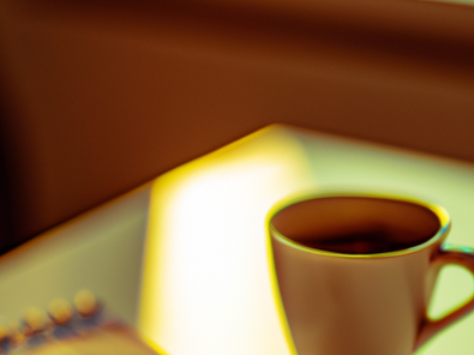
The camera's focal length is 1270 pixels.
> I'd like the real length of the mug rim, please.
[1] 5.3 cm [2] 8.6 cm
2
> What is the distance between the white ceramic mug at column 363, row 287 and the mug rim at column 360, row 194, measured point to point?
[1] 7.6 cm [2] 2.5 cm [3] 4.3 cm
1
> Depth of the mug rim from the viewer?
[1] 109.9 cm [2] 62.5 cm [3] 35.5 cm
2
